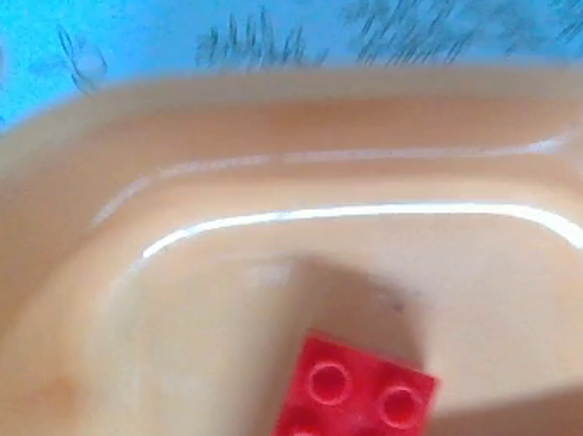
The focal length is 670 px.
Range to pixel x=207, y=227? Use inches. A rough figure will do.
6 inches
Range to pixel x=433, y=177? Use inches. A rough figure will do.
6 inches
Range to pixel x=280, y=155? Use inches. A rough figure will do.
6 inches
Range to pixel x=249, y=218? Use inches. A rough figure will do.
6 inches
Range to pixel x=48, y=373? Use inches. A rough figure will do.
5 inches
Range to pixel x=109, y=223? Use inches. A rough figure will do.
6 inches
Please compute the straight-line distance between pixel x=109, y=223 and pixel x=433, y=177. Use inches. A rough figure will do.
3 inches
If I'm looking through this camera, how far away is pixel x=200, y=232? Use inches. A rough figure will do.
6 inches
